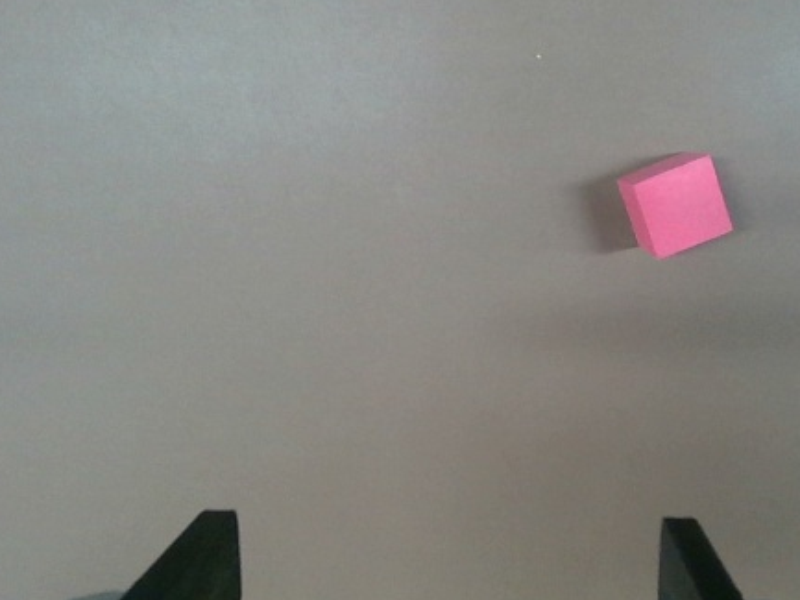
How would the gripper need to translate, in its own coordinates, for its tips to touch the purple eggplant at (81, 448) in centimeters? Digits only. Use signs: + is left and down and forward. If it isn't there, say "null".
null

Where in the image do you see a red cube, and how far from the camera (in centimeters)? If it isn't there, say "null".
(675, 205), 51.7 centimetres

